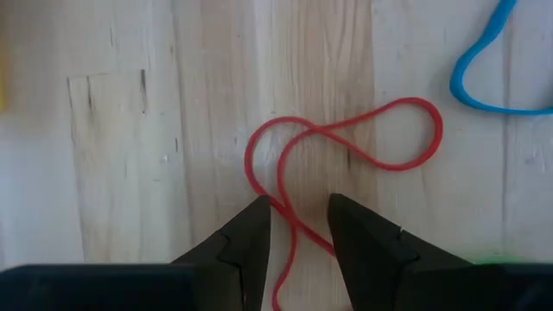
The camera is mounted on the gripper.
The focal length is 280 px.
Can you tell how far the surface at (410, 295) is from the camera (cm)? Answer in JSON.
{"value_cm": 5.5}
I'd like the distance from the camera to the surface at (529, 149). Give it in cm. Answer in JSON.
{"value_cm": 9.6}
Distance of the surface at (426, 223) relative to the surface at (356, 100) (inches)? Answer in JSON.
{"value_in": 2.1}
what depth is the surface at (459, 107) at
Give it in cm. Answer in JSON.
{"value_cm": 9.9}
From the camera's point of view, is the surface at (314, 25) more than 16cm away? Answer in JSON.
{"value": false}
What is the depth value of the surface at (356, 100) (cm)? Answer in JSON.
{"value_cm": 10.4}
